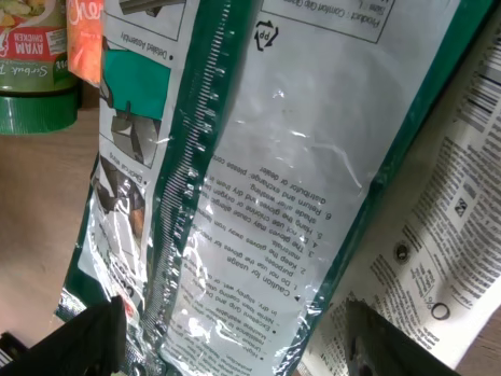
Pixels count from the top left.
Question: If the camera were rotated 180 degrees about its viewing axis, would the green-lidded plastic jar appear to the left of the gripper?
[A] yes [B] no
Answer: [B]

Question: Would a small rightward step of the gripper, as seen by the wrist camera, shrink its side-to-side gap to the green-lidded plastic jar?
[A] yes [B] no
Answer: [B]

